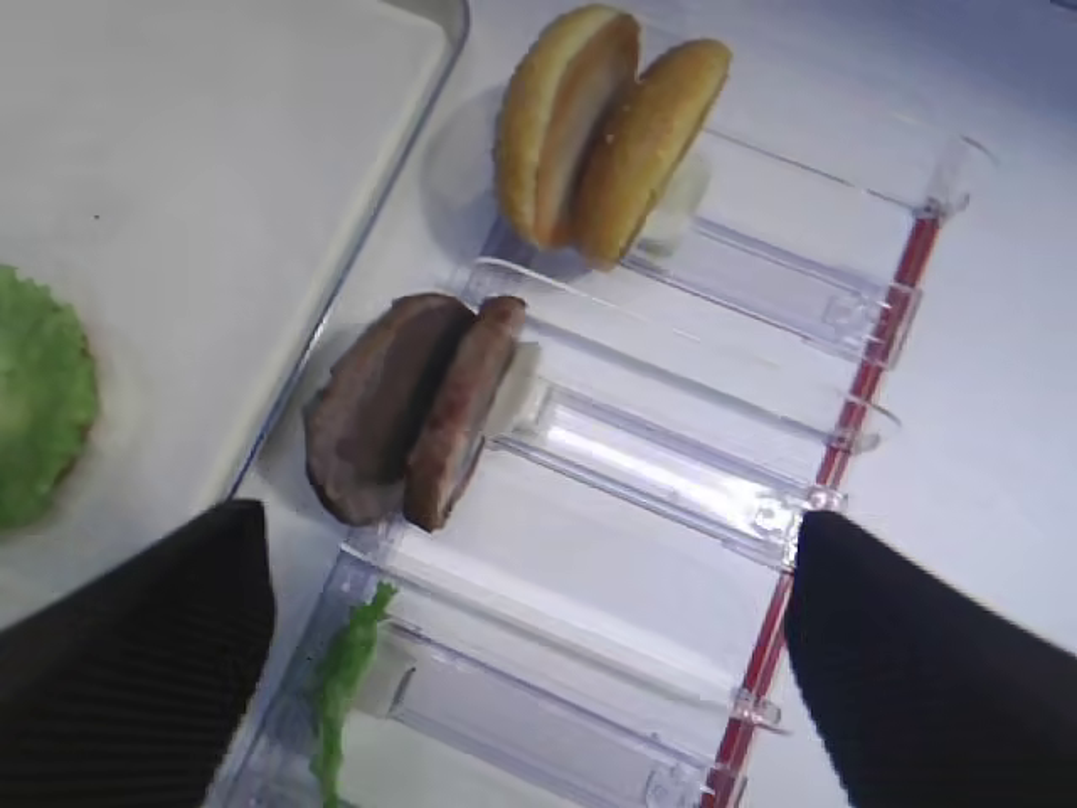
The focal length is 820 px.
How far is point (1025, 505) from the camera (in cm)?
34.7
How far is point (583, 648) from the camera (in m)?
0.340
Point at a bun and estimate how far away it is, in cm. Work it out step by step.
Pixel: (581, 59)
Opposite edges: (504, 99), (593, 134)
Apparent size = √((593 - 504)² + (134 - 99)²) = 96 px
True size ≈ 3.6 cm
Depth = focal length · true size / apparent size = 820 · 3.6 / 96 = 30.8 cm
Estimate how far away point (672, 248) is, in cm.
34.2
